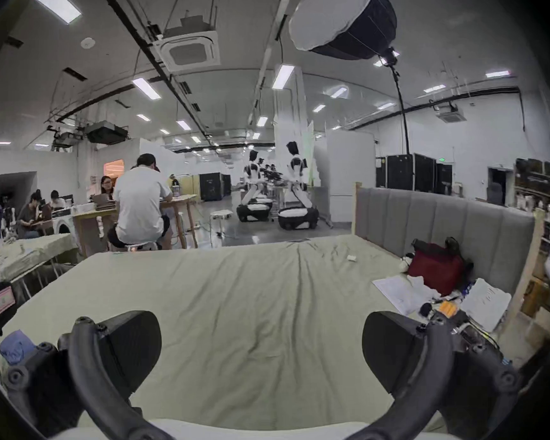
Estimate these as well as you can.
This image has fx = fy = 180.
In the comparison between the spot at 297,100 and the spot at 234,98, the closer to the camera is the spot at 297,100.
From where the picture was taken, the spot at 275,279 is about 0.73 m away.
From the look of it, the spot at 188,267 is 0.82 m from the camera.
In this image, the depth of the spot at 383,161 is roughly 4.04 m.
The photo places the spot at 410,171 at a depth of 3.20 m.
